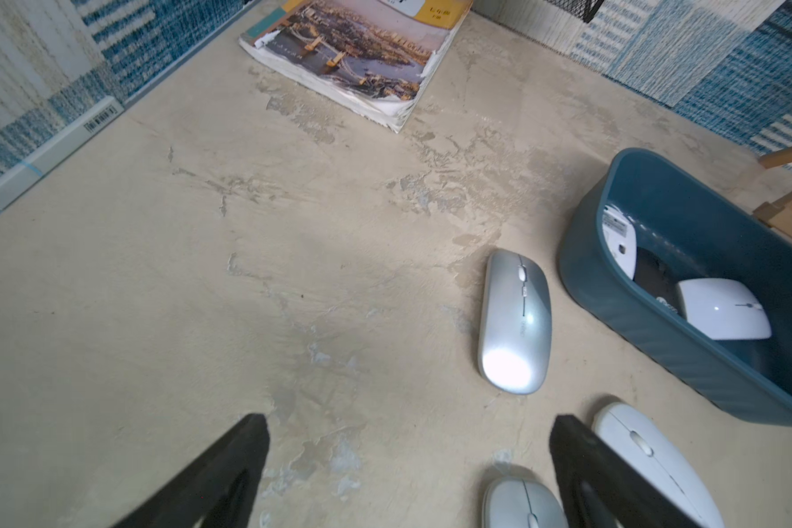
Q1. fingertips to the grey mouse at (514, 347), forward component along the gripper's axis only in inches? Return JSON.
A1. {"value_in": 4.0}

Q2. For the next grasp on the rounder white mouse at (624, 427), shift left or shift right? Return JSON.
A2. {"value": "right"}

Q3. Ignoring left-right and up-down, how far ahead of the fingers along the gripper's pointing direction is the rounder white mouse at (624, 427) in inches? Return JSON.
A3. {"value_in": 3.2}

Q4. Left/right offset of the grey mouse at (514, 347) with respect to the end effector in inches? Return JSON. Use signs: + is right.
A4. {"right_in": 2.8}

